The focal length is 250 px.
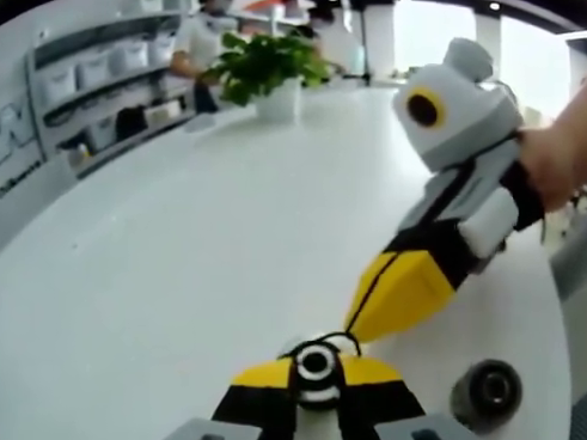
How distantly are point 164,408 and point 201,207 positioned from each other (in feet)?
0.808

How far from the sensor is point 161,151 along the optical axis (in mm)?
671

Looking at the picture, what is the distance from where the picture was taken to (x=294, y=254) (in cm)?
21.7

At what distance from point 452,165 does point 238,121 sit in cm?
79.2

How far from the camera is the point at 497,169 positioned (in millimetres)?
93

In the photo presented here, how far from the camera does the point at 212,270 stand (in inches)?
8.37

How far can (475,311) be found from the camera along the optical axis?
13.7cm

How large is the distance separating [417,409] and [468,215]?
78 mm

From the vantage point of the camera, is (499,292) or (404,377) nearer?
(404,377)

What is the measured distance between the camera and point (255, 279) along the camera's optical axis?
19.8 cm

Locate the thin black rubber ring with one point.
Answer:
(336, 334)

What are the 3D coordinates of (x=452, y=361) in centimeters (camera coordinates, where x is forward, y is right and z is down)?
(11.3, 9.5, 8.3)

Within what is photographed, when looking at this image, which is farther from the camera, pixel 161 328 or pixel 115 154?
pixel 115 154

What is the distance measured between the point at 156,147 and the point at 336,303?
825mm

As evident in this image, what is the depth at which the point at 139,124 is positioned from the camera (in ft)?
5.628

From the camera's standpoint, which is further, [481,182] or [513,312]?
[513,312]

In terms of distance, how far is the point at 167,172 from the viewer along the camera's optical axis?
47.3cm

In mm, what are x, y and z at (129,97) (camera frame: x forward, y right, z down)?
(1915, -1618, -1236)
